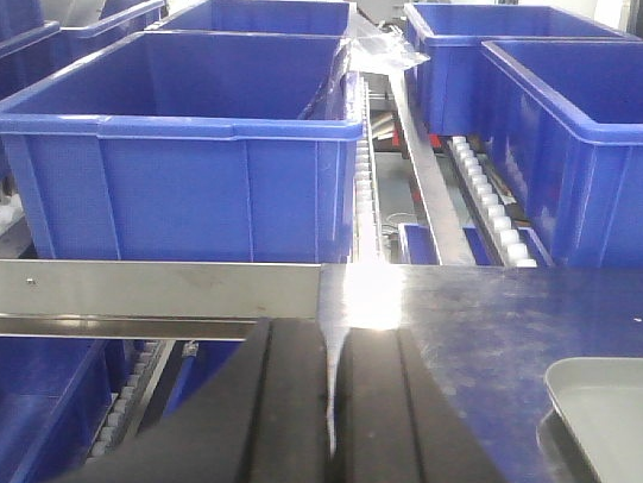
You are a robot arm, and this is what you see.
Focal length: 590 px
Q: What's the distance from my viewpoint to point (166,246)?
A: 601 mm
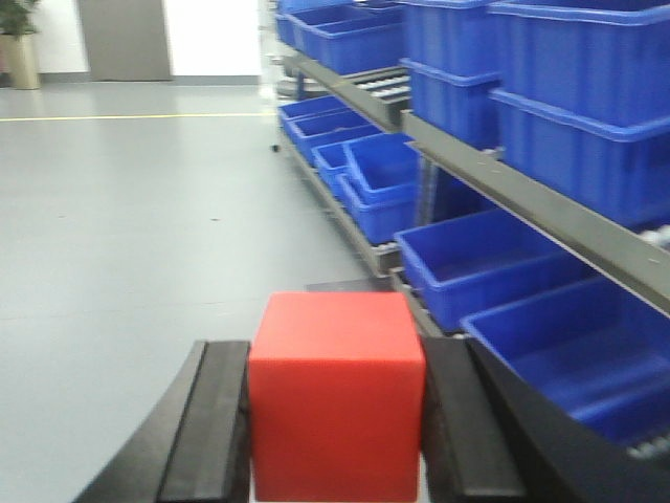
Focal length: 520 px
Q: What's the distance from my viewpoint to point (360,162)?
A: 2128 mm
